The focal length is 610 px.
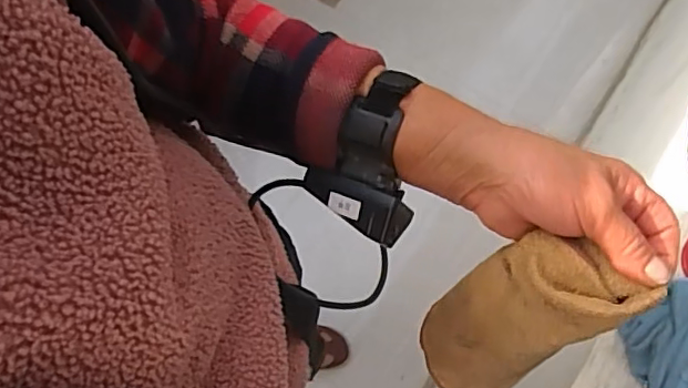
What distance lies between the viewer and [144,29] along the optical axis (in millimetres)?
258

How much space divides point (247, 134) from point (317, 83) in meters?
0.062

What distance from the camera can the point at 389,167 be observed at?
35.9cm

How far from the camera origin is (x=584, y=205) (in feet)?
1.004

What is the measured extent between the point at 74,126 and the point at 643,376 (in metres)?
0.438

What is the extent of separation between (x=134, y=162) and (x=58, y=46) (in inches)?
1.85

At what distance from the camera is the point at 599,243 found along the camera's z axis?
1.036 ft

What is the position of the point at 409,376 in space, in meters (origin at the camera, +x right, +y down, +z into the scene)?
(0.125, 0.348, 1.169)

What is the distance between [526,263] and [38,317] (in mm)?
251

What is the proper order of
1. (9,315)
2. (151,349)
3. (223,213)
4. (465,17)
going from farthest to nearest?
(465,17) → (223,213) → (151,349) → (9,315)

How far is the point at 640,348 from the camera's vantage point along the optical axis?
0.452 m

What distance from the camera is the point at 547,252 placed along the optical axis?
1.090 feet

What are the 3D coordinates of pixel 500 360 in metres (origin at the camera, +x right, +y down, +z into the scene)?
(0.108, 0.115, 0.424)

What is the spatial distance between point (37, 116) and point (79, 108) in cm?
1.4

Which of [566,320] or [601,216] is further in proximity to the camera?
[566,320]

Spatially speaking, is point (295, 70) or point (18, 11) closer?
point (18, 11)

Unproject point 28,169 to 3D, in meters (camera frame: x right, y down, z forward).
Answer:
(-0.093, -0.007, 0.180)

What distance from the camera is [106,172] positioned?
7.94 inches

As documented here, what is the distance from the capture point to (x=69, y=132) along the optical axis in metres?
0.188

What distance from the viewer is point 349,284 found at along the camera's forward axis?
1.306m

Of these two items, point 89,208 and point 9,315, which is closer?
point 9,315

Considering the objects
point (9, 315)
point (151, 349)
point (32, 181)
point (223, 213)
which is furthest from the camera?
point (223, 213)
